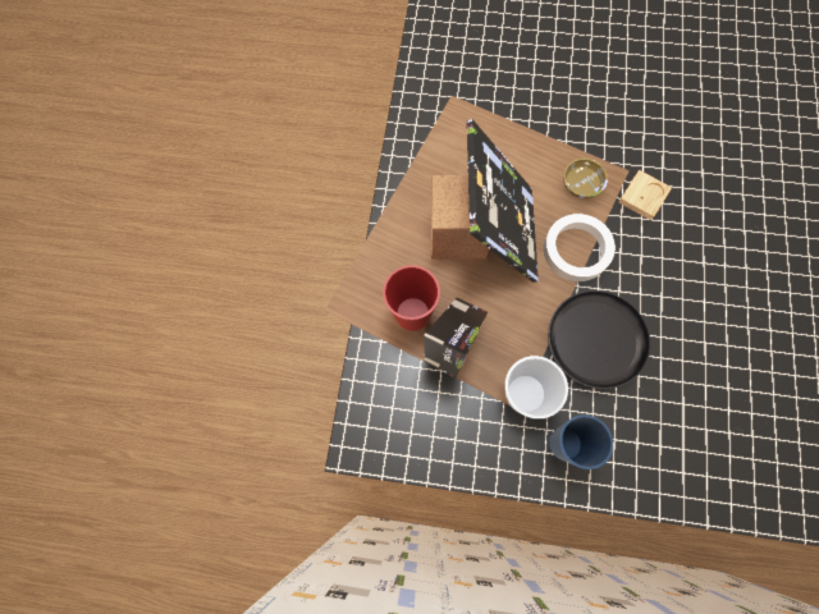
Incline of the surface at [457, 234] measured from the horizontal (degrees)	89
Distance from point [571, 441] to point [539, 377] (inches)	4
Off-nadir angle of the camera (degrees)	16
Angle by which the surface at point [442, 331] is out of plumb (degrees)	32
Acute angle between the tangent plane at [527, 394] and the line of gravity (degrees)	90
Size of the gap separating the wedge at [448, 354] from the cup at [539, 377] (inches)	2
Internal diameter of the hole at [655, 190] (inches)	1
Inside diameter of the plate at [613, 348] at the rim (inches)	6
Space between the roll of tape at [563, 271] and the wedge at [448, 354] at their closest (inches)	5
